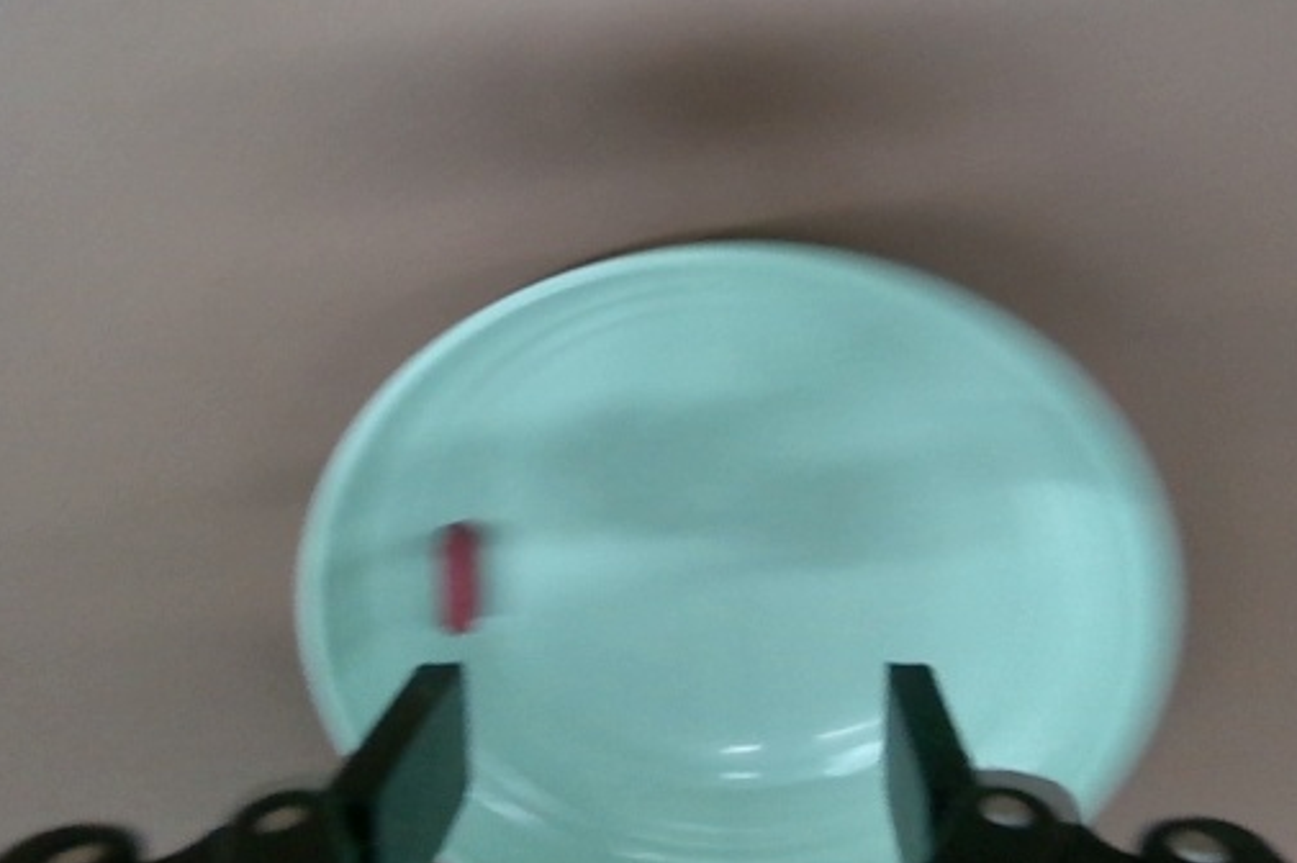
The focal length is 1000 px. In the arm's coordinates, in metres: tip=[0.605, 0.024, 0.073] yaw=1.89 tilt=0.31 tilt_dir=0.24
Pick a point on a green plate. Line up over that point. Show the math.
Green plate: pixel (756, 473)
Going straight down, the gripper lands at: (700, 470)
Error right in the picture ≈ 0.013 m
Error up in the picture ≈ -0.001 m
Picture right, in the arm's axes = (cos(yaw), sin(yaw)) = (cos(1.89), sin(1.89)) = (-0.314, 0.949)
Picture up, in the arm's axes = (-sin(yaw), cos(yaw)) = (-0.949, -0.314)
Move = error right × picture right + error up × picture up = 0.013 × (-0.314, 0.949) + (-0.001) × (-0.949, -0.314) = (-0.003, 0.013) m
New position = tip + move = (0.605, 0.024) + (-0.003, 0.013) = (0.602, 0.037) m
Length of the move = √((-0.003)² + 0.013²) = 0.013 m
Lined up to begin with (within 0.02 m)? 0.013 < 0.02, so yes
